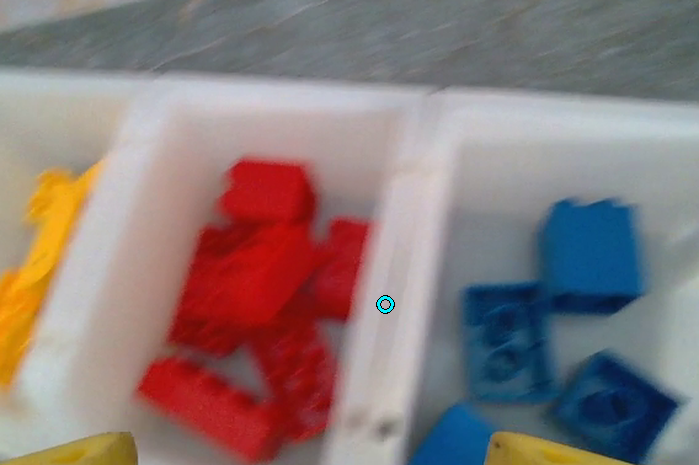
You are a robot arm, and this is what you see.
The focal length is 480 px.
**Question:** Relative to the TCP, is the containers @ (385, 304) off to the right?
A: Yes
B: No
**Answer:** A

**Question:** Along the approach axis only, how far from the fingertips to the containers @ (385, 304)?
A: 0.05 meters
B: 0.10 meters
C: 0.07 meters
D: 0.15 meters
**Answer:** C

